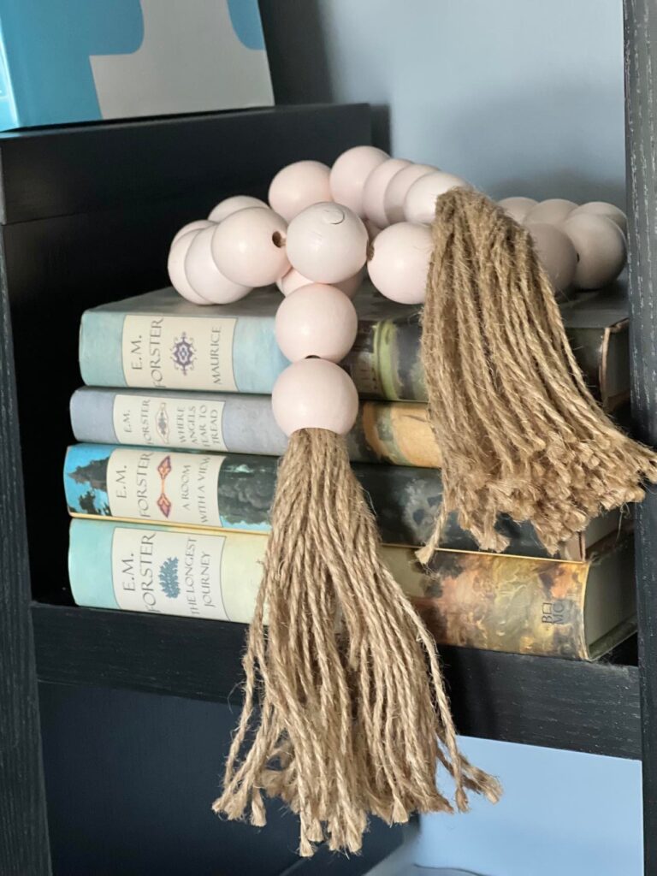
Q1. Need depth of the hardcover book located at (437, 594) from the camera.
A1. ~714 mm

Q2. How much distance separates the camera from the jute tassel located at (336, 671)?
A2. ~690 mm

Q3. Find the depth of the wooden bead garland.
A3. ~691 mm

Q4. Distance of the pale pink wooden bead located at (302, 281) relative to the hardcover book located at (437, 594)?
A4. ~132 mm

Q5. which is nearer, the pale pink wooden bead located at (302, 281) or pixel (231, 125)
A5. The pale pink wooden bead located at (302, 281)

